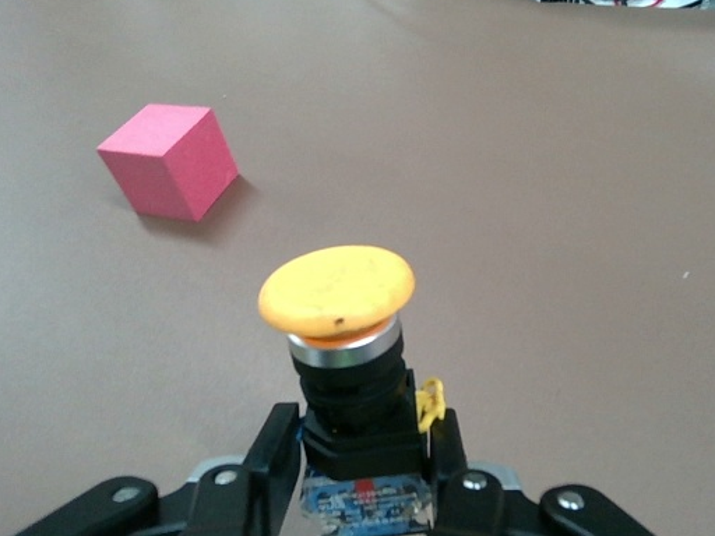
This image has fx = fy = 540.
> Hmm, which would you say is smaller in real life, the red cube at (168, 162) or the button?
The button.
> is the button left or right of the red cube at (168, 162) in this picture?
Right.
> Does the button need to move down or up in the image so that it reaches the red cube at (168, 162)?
Up.
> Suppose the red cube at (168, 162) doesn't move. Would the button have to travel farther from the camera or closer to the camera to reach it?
Farther.
